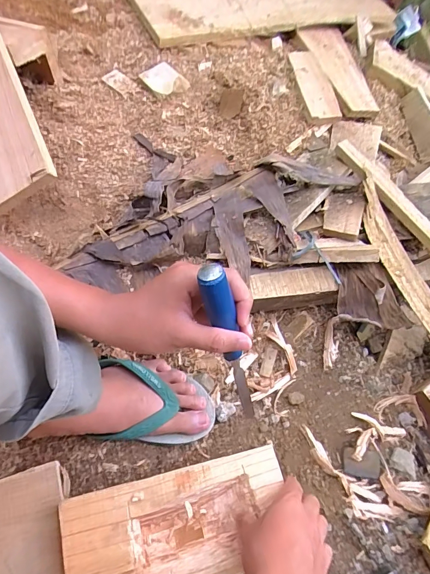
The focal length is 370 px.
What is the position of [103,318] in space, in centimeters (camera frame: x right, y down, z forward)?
(-9.8, 2.8, 32.9)

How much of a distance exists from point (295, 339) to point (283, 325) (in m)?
0.029

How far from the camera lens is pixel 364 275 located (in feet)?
1.931

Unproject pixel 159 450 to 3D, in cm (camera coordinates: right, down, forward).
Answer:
(-7.5, 22.3, 51.0)

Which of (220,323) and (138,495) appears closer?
(220,323)

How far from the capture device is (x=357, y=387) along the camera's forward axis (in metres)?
0.572

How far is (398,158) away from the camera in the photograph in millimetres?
759

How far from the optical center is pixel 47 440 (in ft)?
1.652

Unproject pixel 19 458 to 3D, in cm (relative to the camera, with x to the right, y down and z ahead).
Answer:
(-25.9, 22.7, 49.7)

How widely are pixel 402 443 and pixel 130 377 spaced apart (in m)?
0.403

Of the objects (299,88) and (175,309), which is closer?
(175,309)

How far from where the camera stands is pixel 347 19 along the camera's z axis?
0.845 metres

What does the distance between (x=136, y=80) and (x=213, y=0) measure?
0.802ft

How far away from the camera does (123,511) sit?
0.431 metres

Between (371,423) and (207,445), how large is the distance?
0.237 m

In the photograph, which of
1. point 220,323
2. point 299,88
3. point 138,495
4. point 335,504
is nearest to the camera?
point 220,323

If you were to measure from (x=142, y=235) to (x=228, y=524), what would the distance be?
0.398m

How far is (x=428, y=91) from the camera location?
826 millimetres

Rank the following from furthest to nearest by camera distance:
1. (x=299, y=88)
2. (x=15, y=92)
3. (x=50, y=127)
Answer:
(x=299, y=88), (x=50, y=127), (x=15, y=92)

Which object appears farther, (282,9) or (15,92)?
(282,9)

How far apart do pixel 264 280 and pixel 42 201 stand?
38.3 cm

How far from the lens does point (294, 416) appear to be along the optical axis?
1.824 ft

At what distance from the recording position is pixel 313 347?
1.987 feet
